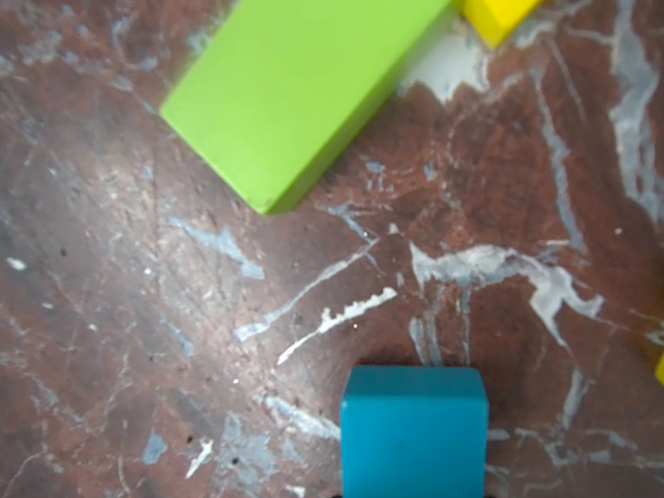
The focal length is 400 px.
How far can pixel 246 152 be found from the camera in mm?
76

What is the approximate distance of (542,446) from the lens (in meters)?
0.086

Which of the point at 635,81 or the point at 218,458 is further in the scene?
the point at 218,458

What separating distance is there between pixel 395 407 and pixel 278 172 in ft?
0.153

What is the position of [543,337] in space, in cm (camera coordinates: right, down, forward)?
(4.7, 1.8, 8.2)

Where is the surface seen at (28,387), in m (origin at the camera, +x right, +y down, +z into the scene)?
(-0.072, 0.032, 0.112)

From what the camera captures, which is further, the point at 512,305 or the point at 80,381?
the point at 80,381

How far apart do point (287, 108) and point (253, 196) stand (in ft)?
0.051

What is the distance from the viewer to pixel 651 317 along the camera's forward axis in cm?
7.6

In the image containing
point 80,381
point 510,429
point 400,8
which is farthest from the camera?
point 80,381

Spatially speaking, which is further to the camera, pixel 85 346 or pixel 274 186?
pixel 85 346

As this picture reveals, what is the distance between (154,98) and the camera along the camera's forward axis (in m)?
0.091

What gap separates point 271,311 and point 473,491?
56mm

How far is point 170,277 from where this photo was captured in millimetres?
98

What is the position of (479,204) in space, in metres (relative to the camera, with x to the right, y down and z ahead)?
(0.031, -0.009, 0.080)

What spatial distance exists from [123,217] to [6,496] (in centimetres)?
8.1

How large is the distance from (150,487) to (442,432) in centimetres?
8.0

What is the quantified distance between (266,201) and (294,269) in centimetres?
2.0

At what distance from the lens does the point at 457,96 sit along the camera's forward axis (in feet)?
0.255

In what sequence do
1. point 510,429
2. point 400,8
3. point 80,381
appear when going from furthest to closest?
point 80,381 > point 510,429 > point 400,8

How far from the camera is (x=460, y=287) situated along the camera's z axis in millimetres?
84

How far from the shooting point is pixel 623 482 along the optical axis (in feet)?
0.272

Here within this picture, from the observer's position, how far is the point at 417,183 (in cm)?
8.2
